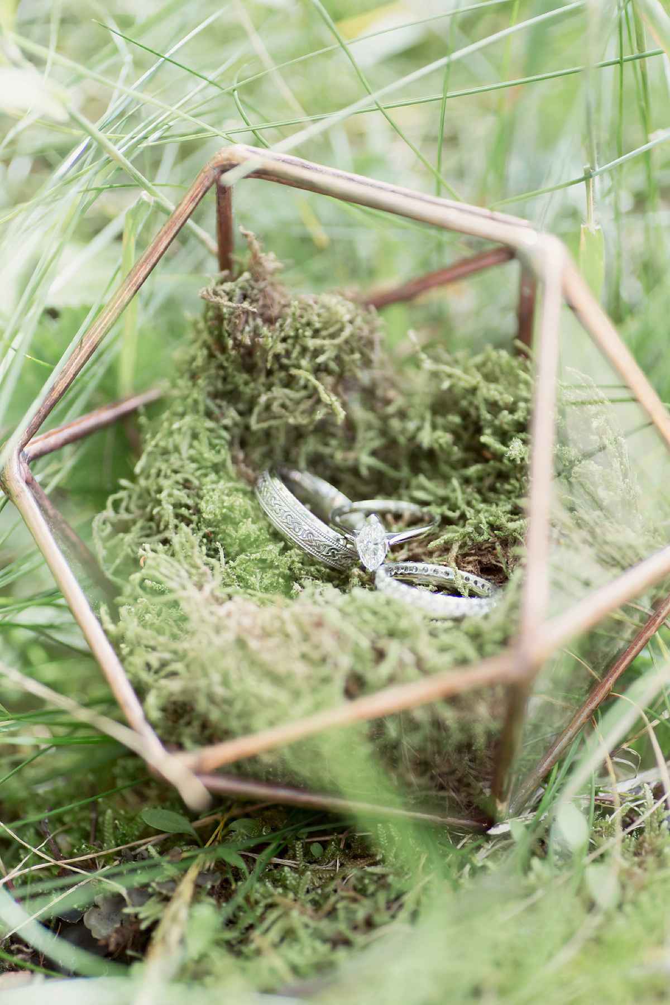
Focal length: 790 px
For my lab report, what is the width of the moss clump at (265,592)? 7.6 centimeters
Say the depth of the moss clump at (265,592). 11.4 centimeters
